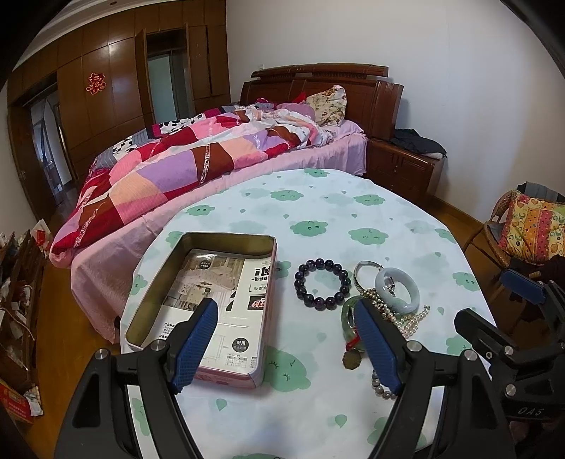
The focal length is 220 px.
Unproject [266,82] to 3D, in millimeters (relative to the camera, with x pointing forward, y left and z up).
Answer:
(2020, 218, 1871)

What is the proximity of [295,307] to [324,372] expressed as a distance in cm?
9.2

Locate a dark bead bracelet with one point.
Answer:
(320, 262)

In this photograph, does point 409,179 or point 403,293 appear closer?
point 403,293

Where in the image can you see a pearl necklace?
(410, 323)

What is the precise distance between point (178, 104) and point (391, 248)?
13.062ft

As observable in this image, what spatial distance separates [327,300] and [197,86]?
11.231ft

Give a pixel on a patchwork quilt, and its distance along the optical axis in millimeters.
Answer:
[184,166], 799 millimeters

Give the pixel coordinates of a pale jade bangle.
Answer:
(413, 290)

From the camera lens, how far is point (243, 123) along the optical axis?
120.6 cm

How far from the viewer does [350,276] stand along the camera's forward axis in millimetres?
300

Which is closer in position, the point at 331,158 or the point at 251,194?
the point at 251,194

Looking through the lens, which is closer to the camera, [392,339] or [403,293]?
[392,339]

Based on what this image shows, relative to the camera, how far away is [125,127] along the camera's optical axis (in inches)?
80.19

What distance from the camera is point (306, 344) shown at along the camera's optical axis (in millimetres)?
227

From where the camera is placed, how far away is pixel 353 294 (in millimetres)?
276

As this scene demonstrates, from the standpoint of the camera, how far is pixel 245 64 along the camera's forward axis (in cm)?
226.9

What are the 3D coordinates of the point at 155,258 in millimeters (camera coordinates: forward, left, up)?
(326, 222, -26)

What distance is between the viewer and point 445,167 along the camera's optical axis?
1.27 meters

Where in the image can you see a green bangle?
(348, 320)

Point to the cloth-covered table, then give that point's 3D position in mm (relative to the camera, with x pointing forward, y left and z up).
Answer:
(318, 212), at (416, -65, 60)

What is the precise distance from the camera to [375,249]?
1.109 feet

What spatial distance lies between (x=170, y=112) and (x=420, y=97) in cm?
372.8
